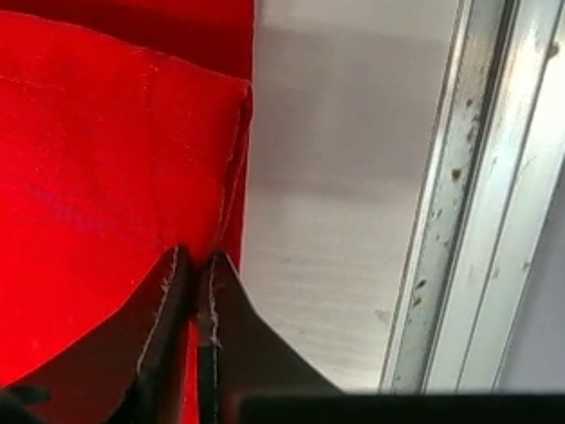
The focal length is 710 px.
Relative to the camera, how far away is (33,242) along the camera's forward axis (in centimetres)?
17.8

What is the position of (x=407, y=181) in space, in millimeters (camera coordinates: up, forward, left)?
(7, 172, -29)

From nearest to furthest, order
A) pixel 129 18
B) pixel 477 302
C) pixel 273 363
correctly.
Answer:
pixel 273 363, pixel 129 18, pixel 477 302

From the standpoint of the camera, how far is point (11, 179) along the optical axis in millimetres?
171

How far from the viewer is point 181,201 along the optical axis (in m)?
0.166

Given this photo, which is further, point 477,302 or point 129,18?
point 477,302

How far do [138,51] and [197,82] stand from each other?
0.59 inches

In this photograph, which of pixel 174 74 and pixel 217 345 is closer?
pixel 217 345

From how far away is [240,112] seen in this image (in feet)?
0.519

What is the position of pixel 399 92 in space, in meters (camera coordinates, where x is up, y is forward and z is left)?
(0.027, 0.160, -0.026)

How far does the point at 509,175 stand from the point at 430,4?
48 mm

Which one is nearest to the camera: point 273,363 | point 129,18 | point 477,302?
point 273,363

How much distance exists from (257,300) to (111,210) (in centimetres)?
5.0

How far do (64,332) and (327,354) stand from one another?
74 millimetres

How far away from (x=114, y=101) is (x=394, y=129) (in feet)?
0.212

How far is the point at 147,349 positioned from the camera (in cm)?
9.1

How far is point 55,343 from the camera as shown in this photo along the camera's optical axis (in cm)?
19.0

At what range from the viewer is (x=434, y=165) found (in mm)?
168

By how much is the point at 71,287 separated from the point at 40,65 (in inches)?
2.32

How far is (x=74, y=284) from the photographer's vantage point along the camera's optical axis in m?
0.182

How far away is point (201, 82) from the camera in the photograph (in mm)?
155

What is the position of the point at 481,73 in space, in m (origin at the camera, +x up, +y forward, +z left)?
(0.031, 0.158, -0.043)

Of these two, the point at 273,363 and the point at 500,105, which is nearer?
the point at 273,363
